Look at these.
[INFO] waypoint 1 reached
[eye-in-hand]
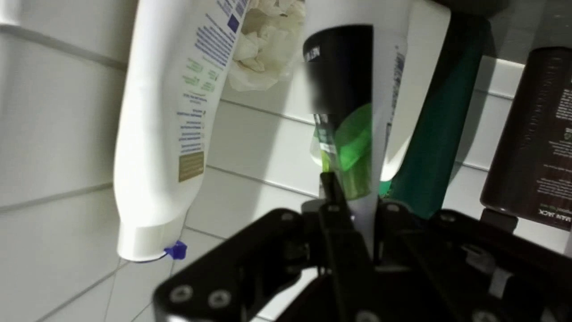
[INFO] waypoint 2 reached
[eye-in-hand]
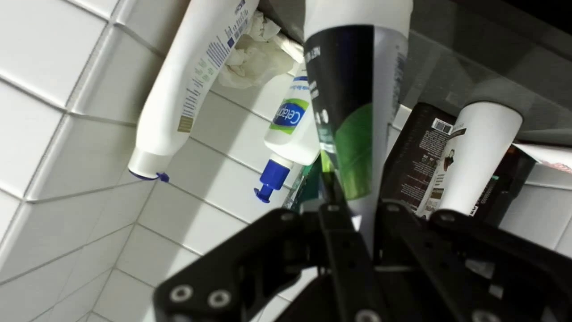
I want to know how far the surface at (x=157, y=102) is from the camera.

About 0.288 m.

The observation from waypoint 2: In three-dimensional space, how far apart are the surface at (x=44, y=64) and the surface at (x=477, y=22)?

About 0.335 m.

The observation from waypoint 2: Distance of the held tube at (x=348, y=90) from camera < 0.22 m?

Yes.

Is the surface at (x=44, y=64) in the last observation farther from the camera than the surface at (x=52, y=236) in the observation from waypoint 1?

Yes.

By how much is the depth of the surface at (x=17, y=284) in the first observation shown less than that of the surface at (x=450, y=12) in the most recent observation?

0.111 m.

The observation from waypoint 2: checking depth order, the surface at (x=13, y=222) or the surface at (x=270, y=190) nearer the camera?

The surface at (x=13, y=222).

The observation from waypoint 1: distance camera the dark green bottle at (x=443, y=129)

About 0.245 m.

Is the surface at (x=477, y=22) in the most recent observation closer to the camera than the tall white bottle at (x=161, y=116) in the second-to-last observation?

No.

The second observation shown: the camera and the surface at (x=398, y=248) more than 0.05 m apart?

Yes.

